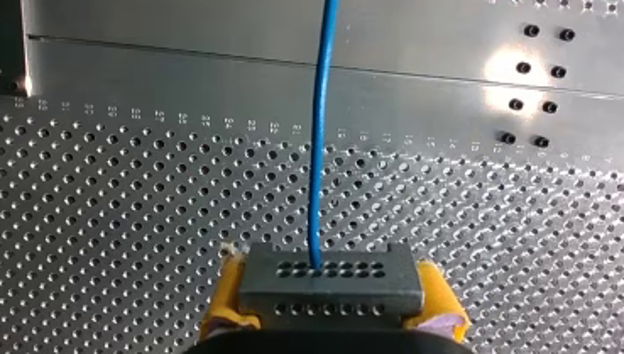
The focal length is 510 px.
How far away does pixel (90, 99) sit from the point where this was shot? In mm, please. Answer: 446 mm
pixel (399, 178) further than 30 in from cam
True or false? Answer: False
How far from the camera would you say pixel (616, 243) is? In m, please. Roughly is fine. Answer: 0.47 m
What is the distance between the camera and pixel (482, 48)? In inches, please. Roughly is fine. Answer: 17 in
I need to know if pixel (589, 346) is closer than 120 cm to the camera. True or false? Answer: True
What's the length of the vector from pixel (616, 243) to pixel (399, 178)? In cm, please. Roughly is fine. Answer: 22 cm
